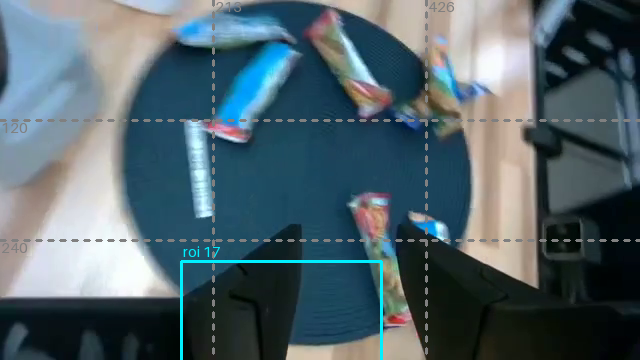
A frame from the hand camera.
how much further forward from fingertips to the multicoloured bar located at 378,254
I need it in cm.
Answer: For the fingertips to be even with the multicoloured bar located at 378,254, the arm must advance 17.5 centimetres.
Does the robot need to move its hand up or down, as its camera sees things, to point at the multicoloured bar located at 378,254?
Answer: In my own camera frame, to point at the multicoloured bar located at 378,254 I have to go down.
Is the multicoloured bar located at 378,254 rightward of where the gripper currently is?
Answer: yes
